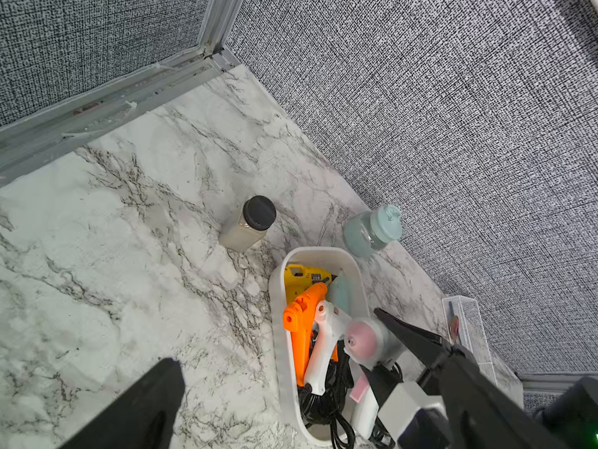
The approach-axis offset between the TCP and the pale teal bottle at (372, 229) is 39.4 centimetres.
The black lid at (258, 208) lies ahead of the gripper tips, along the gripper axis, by 26.7 centimetres.
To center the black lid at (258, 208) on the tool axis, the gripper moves 6.4 centimetres to the left and 7.3 centimetres down.
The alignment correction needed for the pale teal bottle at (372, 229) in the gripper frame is 12.2 centimetres to the right and 17.6 centimetres down.
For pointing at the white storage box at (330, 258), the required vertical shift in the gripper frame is down.
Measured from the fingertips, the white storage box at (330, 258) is 39.4 centimetres away.
